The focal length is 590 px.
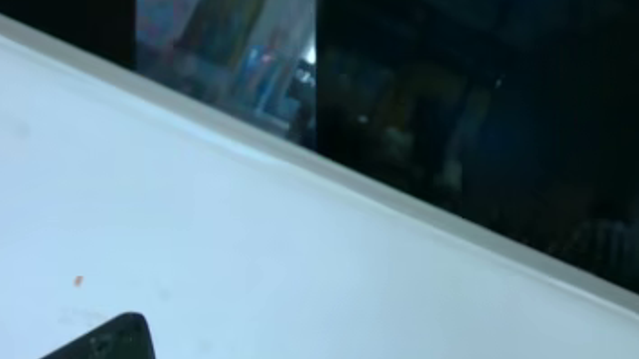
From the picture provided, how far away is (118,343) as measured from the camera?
0.09 metres

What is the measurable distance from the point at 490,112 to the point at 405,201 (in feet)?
0.48

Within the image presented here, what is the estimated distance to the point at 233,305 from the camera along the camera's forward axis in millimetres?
646

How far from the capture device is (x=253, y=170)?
0.63m

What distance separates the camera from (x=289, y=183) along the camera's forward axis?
632 millimetres

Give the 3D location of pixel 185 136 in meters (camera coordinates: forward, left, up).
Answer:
(0.630, 0.135, 0.046)

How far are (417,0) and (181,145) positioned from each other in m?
0.30

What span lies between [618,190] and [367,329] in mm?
340

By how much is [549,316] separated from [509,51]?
0.31 meters

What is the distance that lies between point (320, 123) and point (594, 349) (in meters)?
0.41

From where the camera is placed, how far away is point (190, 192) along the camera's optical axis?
63.6 cm

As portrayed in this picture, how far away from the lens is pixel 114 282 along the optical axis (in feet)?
2.12

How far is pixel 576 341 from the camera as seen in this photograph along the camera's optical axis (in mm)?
642

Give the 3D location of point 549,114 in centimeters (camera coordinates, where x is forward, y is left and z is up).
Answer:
(65.8, -27.2, 7.6)

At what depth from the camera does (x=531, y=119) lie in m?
0.66

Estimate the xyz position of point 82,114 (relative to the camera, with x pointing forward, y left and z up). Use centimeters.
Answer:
(63.2, 23.7, 6.7)

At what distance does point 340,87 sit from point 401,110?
7.4cm

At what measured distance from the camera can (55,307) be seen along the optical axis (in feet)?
2.13
